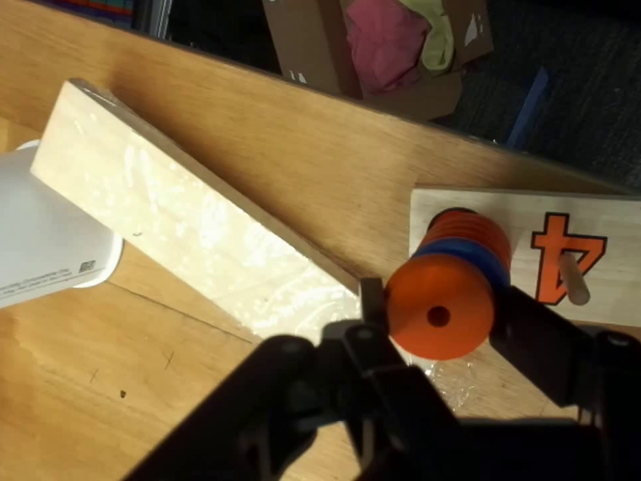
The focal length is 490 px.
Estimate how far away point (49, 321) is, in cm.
32.0
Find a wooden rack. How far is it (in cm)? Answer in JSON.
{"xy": [625, 208], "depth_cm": 19.3}
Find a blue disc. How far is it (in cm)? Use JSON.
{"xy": [467, 252], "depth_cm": 16.8}
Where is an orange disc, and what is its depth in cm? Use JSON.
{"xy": [442, 283], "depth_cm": 15.4}
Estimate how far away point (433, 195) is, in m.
0.22
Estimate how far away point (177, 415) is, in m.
0.31
